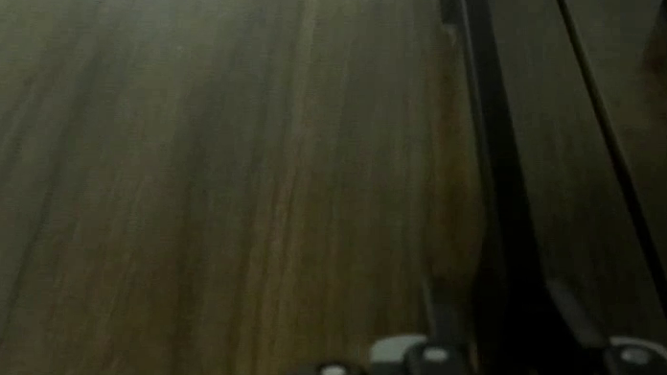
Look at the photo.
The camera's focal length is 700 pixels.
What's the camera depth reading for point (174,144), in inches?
Approximately 9.6 in
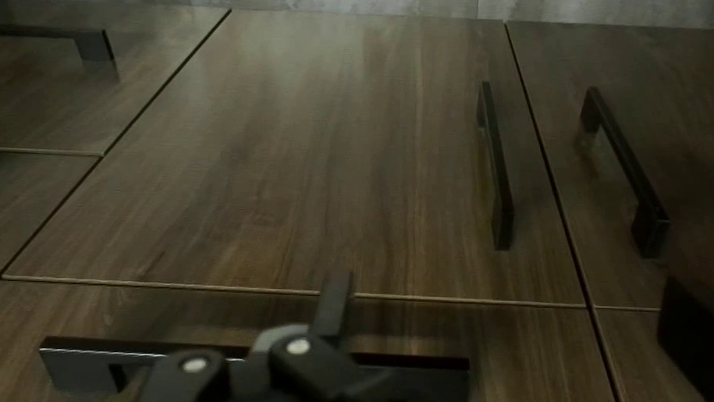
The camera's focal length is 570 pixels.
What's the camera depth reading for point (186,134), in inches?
Approximately 21.7 in
